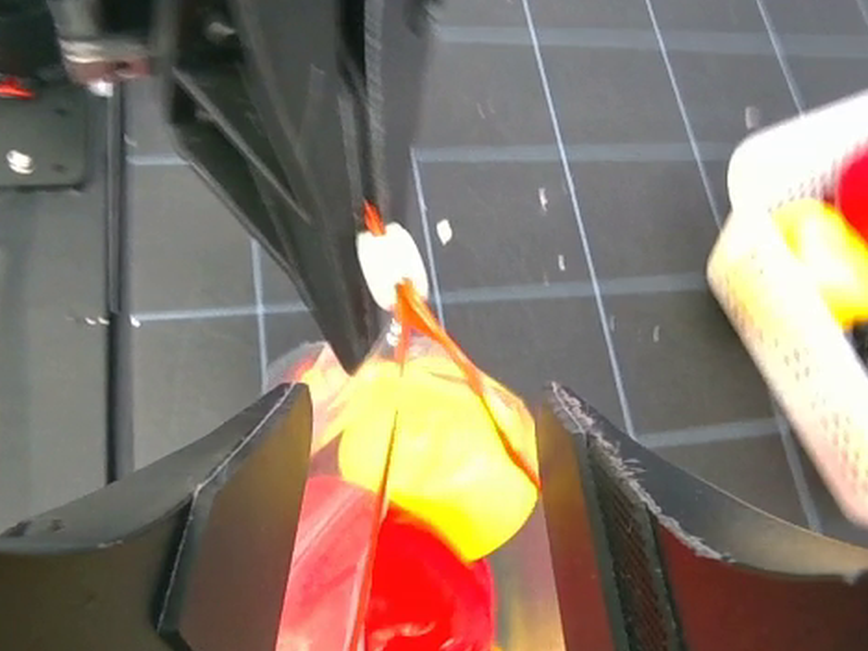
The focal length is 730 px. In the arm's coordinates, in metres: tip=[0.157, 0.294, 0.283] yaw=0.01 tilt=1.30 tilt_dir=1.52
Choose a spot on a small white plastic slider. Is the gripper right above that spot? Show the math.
Small white plastic slider: at (387, 257)
Where the gripper would land: (323, 547)
Error right in the picture ≈ -0.009 m (as if seen from straight overhead; perspective puts the point's pixel right of the landing spot)
Error up in the picture ≈ 0.029 m
Picture right, in the arm's axes = (cos(yaw), sin(yaw)) = (cos(0.01), sin(0.01)) = (1.000, 0.010)
Picture up, in the arm's axes = (-sin(yaw), cos(yaw)) = (-0.010, 1.000)
Move = error right × picture right + error up × picture up = -0.009 × (1.000, 0.010) + 0.029 × (-0.010, 1.000) = (-0.009, 0.029) m
New position = tip + move = (0.157, 0.294) + (-0.009, 0.029) = (0.148, 0.323) m
Distance to move = √((-0.009)² + 0.029²) = 0.030 m
Lined up (within 0.02 m)? 0.030 ≥ 0.02, so no
